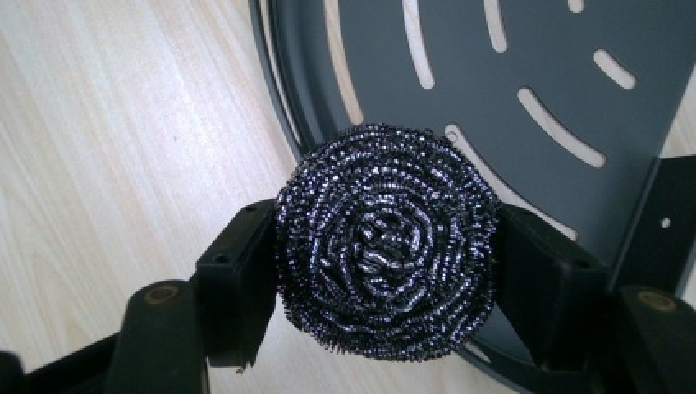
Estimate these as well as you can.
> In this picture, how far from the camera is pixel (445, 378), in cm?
19.1cm
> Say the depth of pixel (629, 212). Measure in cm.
18.0cm
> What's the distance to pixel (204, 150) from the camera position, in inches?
7.5in
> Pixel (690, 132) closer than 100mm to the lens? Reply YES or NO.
NO
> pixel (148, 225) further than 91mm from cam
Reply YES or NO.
YES
